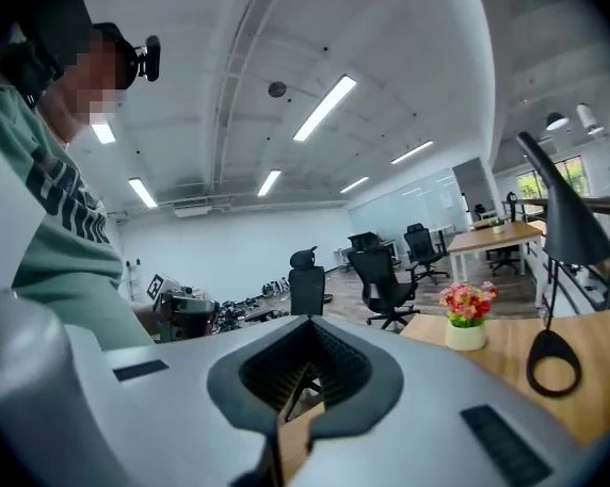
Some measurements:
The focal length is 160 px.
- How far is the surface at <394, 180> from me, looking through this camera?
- Depth: 4.8 meters.
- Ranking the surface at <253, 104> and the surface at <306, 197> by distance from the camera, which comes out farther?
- The surface at <306, 197> lies farther out.
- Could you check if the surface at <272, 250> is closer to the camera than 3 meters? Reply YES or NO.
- NO
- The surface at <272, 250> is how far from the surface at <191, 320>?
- Around 4.9 meters, point to point.
